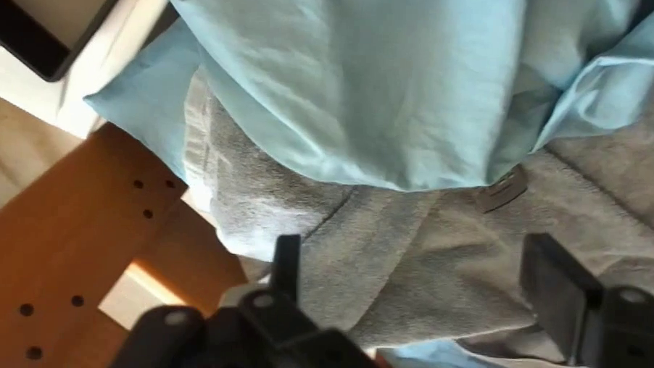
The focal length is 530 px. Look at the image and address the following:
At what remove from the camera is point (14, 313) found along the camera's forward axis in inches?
19.21

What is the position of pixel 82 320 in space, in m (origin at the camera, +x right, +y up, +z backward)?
(-0.246, -0.137, -0.527)

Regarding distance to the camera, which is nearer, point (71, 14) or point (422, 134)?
point (422, 134)

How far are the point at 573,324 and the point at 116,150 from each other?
25.19 inches

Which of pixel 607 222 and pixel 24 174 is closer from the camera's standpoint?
pixel 607 222

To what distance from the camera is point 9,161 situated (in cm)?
175.5

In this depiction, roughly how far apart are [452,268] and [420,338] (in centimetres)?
8.5

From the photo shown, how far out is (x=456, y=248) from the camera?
1.949 feet

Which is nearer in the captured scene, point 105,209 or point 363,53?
point 363,53

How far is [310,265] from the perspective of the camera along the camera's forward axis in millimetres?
574

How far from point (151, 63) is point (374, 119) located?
0.226m

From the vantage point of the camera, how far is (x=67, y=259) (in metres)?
0.554

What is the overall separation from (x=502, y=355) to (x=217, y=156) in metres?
0.430

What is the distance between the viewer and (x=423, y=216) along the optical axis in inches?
22.27

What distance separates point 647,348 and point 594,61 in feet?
1.230

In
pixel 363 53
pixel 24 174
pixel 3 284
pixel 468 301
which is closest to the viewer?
pixel 363 53

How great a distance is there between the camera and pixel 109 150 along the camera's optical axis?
66.9 cm

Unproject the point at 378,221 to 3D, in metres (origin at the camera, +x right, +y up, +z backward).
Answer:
(0.052, -0.038, -0.546)

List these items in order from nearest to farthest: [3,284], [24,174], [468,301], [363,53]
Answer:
[363,53], [3,284], [468,301], [24,174]

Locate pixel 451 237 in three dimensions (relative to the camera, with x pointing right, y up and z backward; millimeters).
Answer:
(137, -59, -588)

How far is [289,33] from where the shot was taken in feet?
1.322

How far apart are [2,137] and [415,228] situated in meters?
1.624

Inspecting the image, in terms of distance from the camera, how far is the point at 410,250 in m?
0.601
